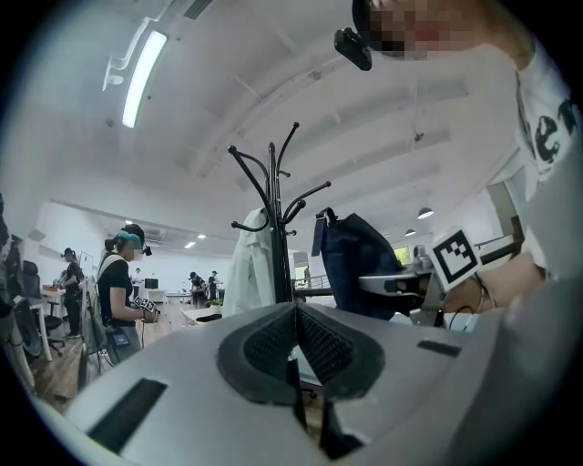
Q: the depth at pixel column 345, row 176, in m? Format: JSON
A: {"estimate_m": 3.469}
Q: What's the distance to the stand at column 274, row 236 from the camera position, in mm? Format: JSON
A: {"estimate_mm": 412}
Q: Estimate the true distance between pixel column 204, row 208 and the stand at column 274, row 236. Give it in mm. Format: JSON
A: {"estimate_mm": 3042}
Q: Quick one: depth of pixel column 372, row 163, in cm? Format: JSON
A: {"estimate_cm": 298.7}
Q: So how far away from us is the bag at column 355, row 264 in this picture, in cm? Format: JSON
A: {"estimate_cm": 21.7}
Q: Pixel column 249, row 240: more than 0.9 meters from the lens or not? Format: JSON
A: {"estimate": false}
